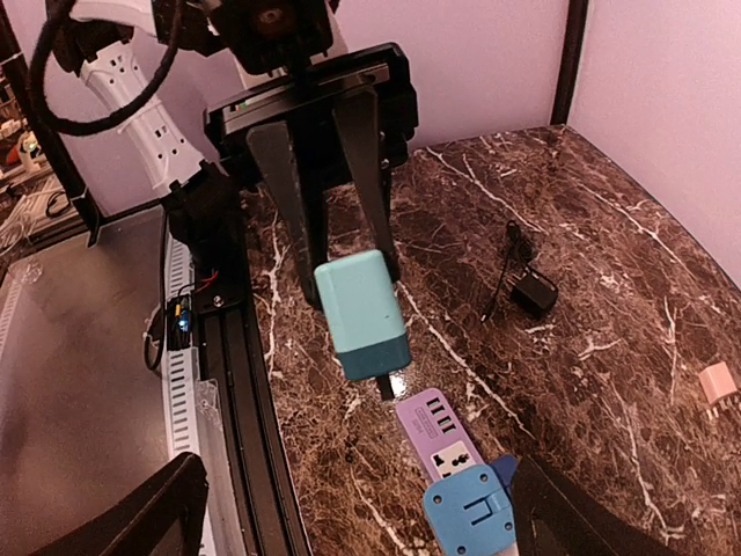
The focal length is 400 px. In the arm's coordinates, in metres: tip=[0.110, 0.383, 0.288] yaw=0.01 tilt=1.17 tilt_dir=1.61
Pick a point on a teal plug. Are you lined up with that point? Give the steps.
Teal plug: pixel (356, 289)
Going straight down, the gripper lands at: (382, 542)
Offset right in the picture ≈ -0.001 m
Offset up in the picture ≈ 0.066 m
Picture right, in the arm's axes = (cos(yaw), sin(yaw)) = (cos(0.01), sin(0.01)) = (1.000, 0.010)
Picture up, in the arm's axes = (-sin(yaw), cos(yaw)) = (-0.010, 1.000)
Move = offset right × picture right + offset up × picture up = -0.001 × (1.000, 0.010) + 0.066 × (-0.010, 1.000) = (-0.002, 0.066) m
Target = tip + move = (0.110, 0.383) + (-0.002, 0.066) = (0.108, 0.449) m
Distance to move = √((-0.002)² + 0.066²) = 0.066 m
Lined up (within 0.02 m)? 0.066 ≥ 0.02, so no
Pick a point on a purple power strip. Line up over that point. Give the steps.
Purple power strip: pixel (444, 446)
Going straight down, the gripper lands at: (382, 542)
Offset right in the picture ≈ 0.059 m
Offset up in the picture ≈ 0.083 m
Picture right, in the arm's axes = (cos(yaw), sin(yaw)) = (cos(0.01), sin(0.01)) = (1.000, 0.010)
Picture up, in the arm's axes = (-sin(yaw), cos(yaw)) = (-0.010, 1.000)
Move = offset right × picture right + offset up × picture up = 0.059 × (1.000, 0.010) + 0.083 × (-0.010, 1.000) = (0.058, 0.084) m
Target = tip + move = (0.110, 0.383) + (0.058, 0.084) = (0.168, 0.467) m
Distance to move = √(0.058² + 0.084²) = 0.102 m
Lined up before moving (within 0.02 m)? 0.102 ≥ 0.02, so no
